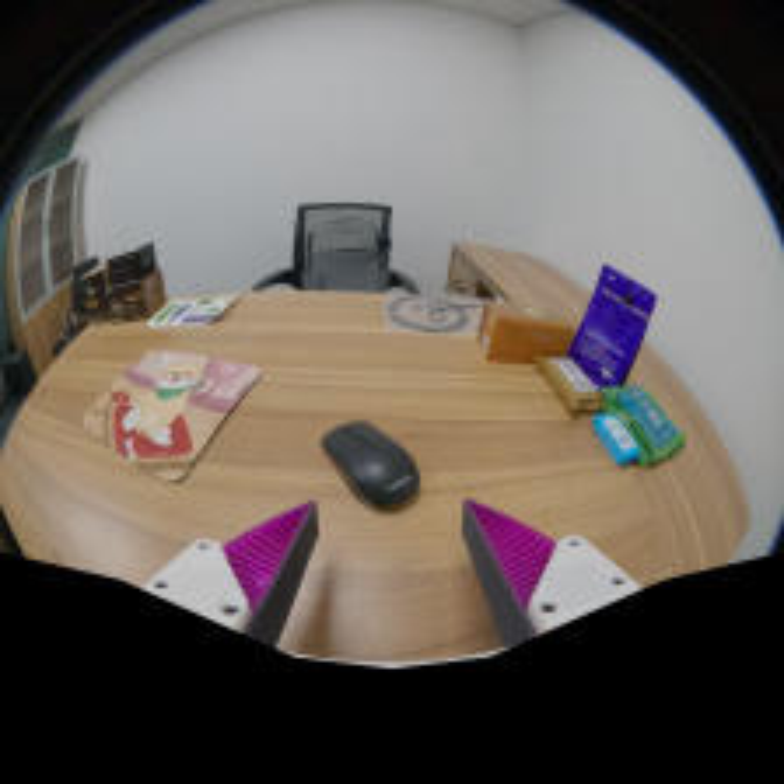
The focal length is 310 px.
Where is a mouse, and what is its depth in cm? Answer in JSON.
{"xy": [372, 467], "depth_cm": 25.8}
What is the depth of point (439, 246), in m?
1.618
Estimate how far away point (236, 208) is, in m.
1.374
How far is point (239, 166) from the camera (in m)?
1.210
